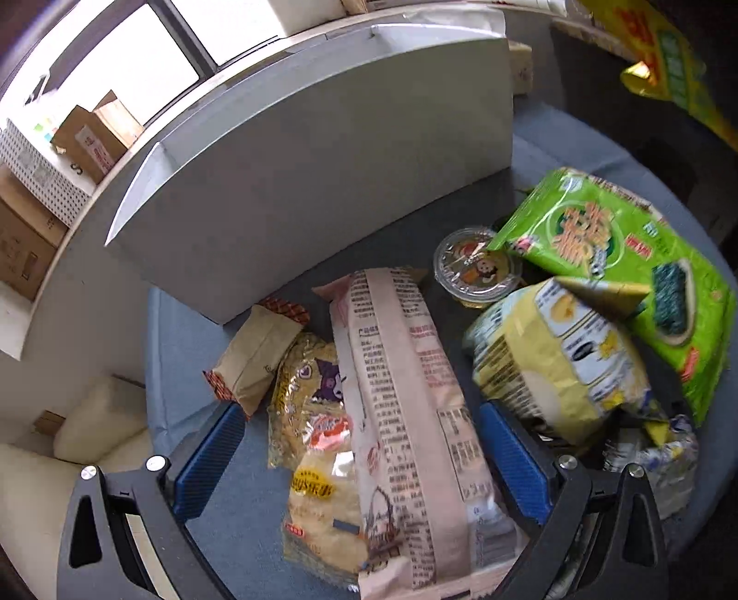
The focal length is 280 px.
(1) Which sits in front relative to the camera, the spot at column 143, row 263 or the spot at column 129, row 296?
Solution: The spot at column 143, row 263
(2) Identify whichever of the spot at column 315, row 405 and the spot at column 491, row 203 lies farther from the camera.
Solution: The spot at column 491, row 203
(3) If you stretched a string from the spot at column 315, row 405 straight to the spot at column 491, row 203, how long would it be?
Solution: 7.3 in
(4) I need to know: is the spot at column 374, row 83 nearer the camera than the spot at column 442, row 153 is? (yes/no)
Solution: Yes
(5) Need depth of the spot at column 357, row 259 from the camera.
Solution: 7.8 in
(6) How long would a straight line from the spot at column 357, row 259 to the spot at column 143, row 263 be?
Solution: 5.8 in
